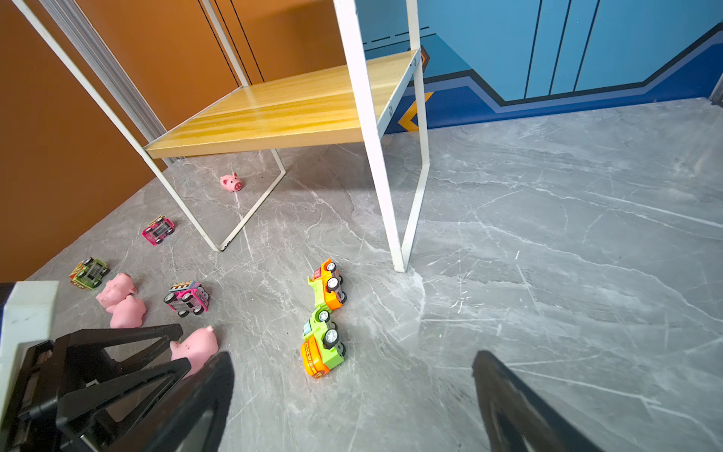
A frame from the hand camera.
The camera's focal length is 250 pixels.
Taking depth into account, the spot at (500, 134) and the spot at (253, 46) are 514 millimetres apart.
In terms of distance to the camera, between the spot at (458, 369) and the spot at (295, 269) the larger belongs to the spot at (295, 269).
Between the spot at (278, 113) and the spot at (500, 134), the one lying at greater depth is the spot at (500, 134).
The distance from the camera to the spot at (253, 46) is 536 millimetres.
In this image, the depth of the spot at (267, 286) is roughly 320 millimetres.
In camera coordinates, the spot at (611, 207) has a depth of 277 millimetres.
